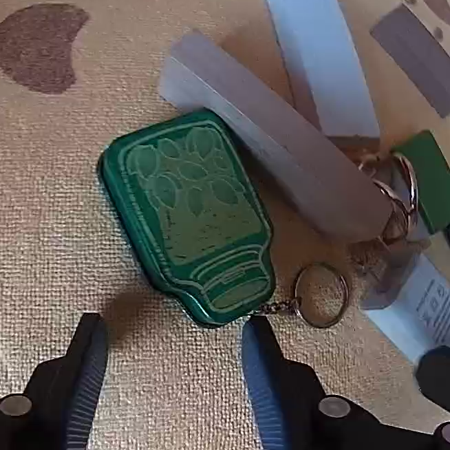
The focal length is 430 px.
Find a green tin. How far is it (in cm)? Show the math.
Pixel: (195, 222)
Edges: (151, 126), (239, 317)
Size in the image = sqrt((239 - 151)^2 + (317 - 126)^2) = 210 px
Actual size ≈ 6.3 cm
Depth = focal length * actual size / size in the image = 430 * 6.3 / 210 = 12.9 cm
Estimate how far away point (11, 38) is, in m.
0.147
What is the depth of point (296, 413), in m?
0.077
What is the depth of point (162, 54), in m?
0.158
